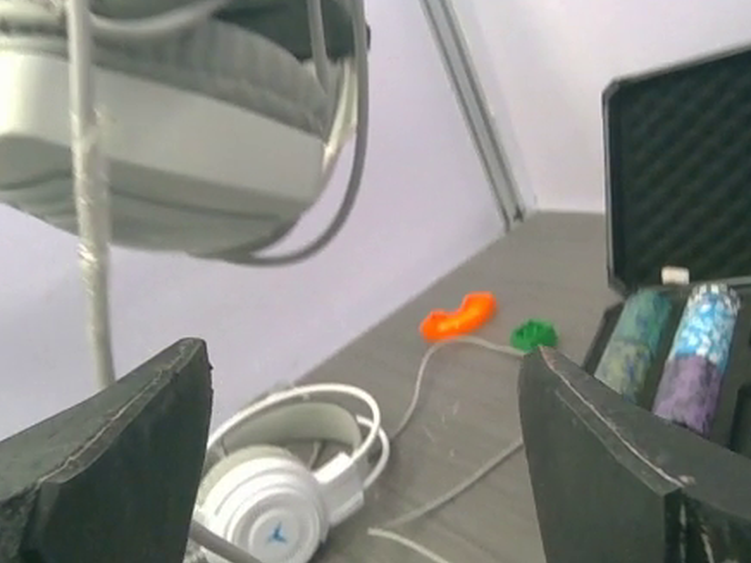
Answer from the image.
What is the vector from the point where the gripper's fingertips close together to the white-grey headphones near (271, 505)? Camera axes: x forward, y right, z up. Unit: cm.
(39.5, -7.4, -15.2)
